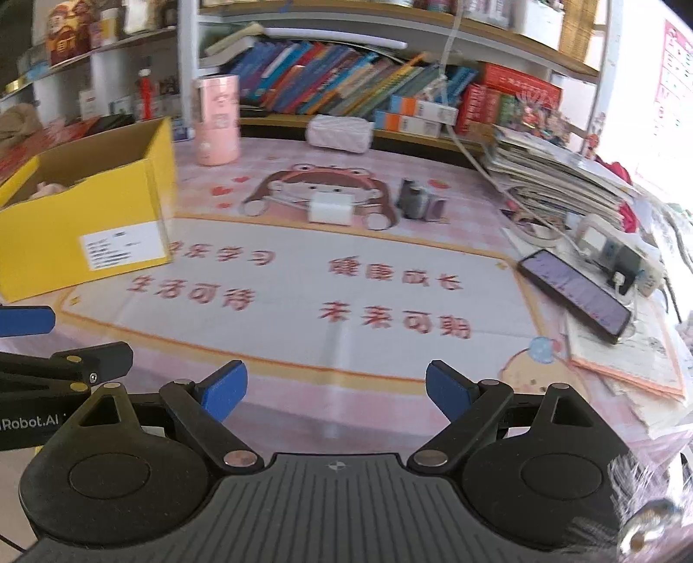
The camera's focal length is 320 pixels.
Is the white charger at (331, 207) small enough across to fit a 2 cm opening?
Nope

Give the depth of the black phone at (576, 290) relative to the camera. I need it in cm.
30.3 cm

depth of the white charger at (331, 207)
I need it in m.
0.371 m

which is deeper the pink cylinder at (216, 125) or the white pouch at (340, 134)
The white pouch

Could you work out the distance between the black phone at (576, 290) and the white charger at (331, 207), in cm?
31.1 cm

